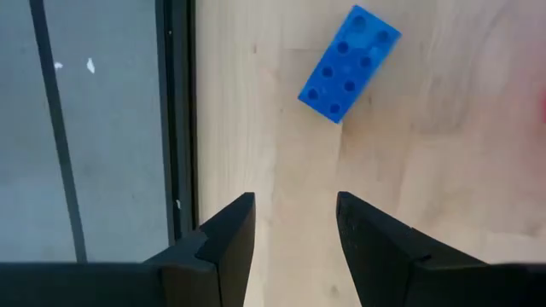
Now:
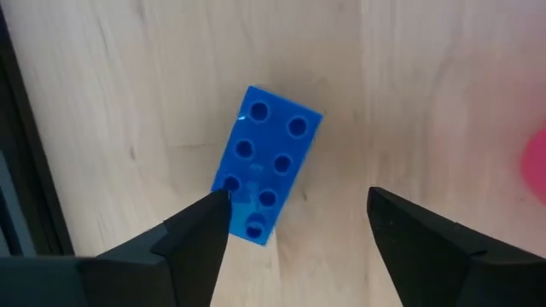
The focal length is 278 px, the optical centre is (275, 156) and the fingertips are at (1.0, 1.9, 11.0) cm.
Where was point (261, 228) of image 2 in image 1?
[340, 106]
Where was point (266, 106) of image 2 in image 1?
[364, 18]
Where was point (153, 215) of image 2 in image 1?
[258, 102]
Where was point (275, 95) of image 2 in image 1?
[371, 13]
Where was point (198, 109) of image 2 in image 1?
[311, 22]
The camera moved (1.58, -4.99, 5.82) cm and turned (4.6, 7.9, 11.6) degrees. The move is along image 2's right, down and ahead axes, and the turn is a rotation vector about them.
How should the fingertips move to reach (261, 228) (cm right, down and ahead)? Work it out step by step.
Match in image 1: (340, 106)
Lens distortion: small
Without the rotation = (340, 106) rotated by (-4.6, -7.9, -11.6) degrees = (292, 122)
Disparity in y = 122 - 228 = -106 px
Pixels from centre = 122 - 156 = -34 px
Depth = (focal length × move down - pixels from centre × move ahead) / disparity = (278 × (-4.99) - (-34) × 5.82) / (-106) = (-1387.22 - (-197.88)) / (-106) = -1189.34 / (-106) = 11.2 cm
Right of the camera = (x - centre x) × depth / focal length = (261 - 275) × 11.2 / 278 = -0.6 cm
Down from the camera = (y - centre y) × depth / focal length = (228 - 156) × 11.2 / 278 = 2.9 cm
From the fingertips = (right, down, depth) - fingertips = (-0.6, 2.9, 11.2) - (1.0, 1.9, 11.0) = (-1.6, 1.0, 0.2) cm
Between the fingers? maybe
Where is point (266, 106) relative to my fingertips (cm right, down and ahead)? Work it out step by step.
Match in image 1: (364, 18)
Lens distortion: small
Without the rotation = (364, 18) rotated by (-4.6, -7.9, -11.6) degrees = (296, 38)
Disparity in y = 38 - 106 = -68 px
Pixels from centre = 38 - 156 = -118 px
Depth = (focal length × move down - pixels from centre × move ahead) / disparity = (278 × (-4.99) - (-118) × 5.82) / (-68) = (-1387.22 - (-686.76)) / (-68) = -700.46 / (-68) = 10.3 cm
Right of the camera = (x - centre x) × depth / focal length = (266 - 275) × 10.3 / 278 = -0.3 cm
Down from the camera = (y - centre y) × depth / focal length = (106 - 156) × 10.3 / 278 = -1.9 cm
From the fingertips = (right, down, depth) - fingertips = (-0.3, -1.9, 10.3) - (1.0, 1.9, 11.0) = (-1.3, -3.8, -0.7) cm
Between the fingers? no
